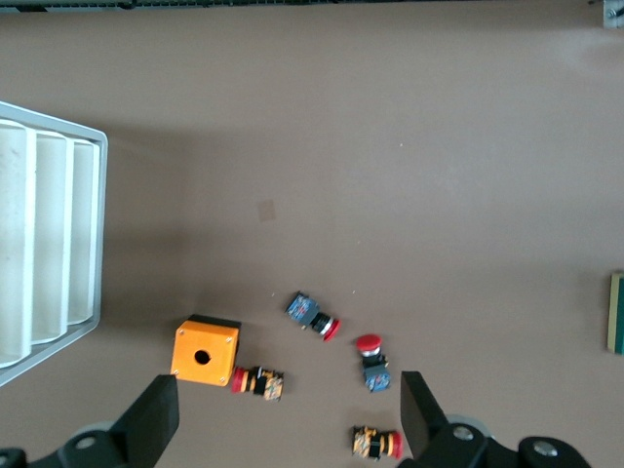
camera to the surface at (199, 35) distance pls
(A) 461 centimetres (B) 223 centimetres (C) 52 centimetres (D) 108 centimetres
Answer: C
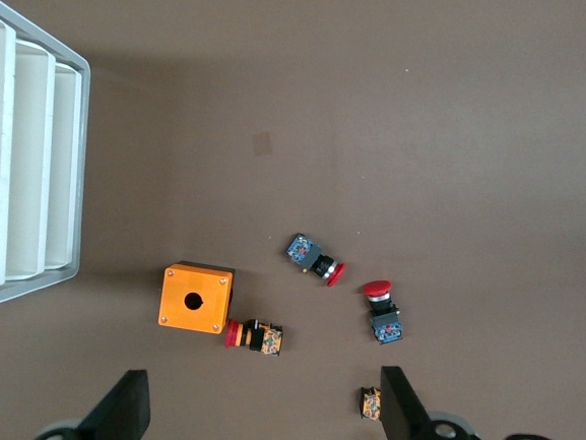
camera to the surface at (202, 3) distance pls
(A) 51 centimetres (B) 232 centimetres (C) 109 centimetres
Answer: A
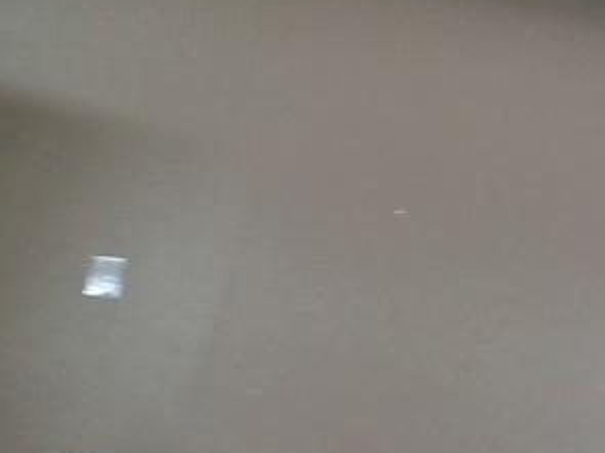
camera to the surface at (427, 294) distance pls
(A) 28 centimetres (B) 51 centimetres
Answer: B
